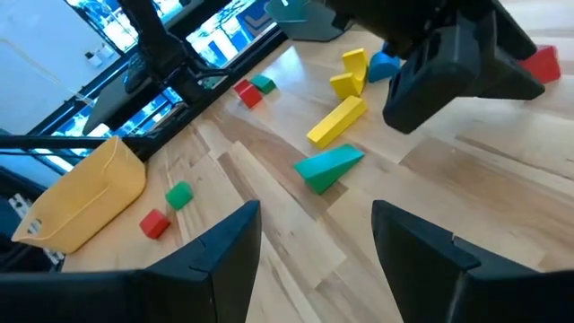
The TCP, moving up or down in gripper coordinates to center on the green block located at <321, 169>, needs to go 4.7 cm down.
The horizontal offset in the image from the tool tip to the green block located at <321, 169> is 1.6 cm to the right.
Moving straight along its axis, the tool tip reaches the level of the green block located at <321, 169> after 16.1 cm.
